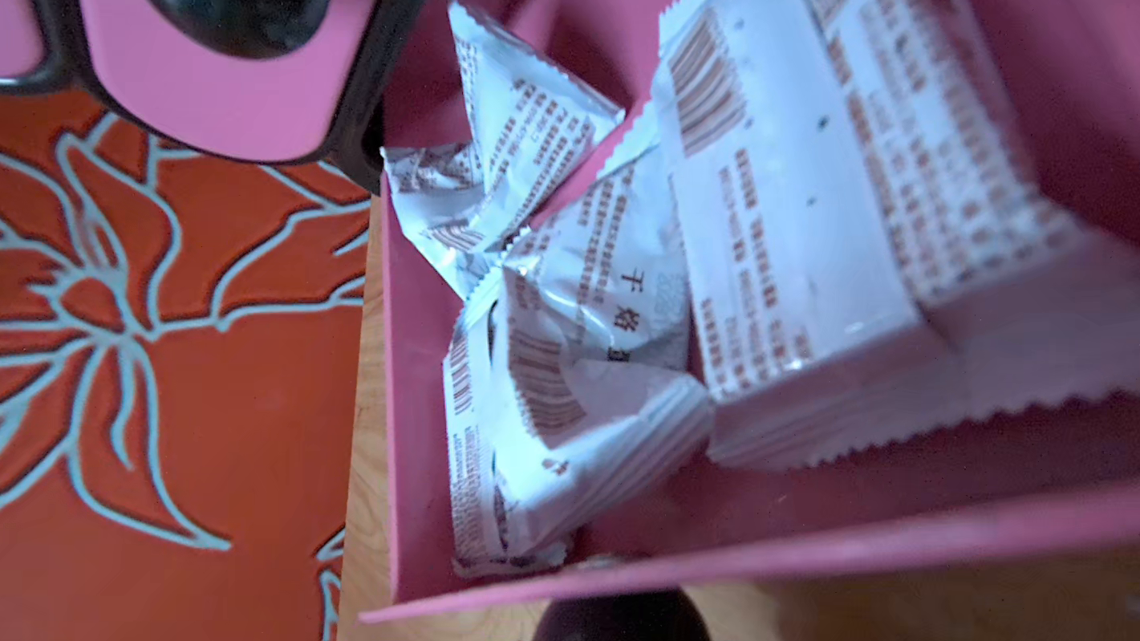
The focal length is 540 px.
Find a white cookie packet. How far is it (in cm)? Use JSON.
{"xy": [470, 191], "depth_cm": 16.5}
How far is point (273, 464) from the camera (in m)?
0.428
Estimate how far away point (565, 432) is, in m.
0.101
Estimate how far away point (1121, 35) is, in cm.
5.9
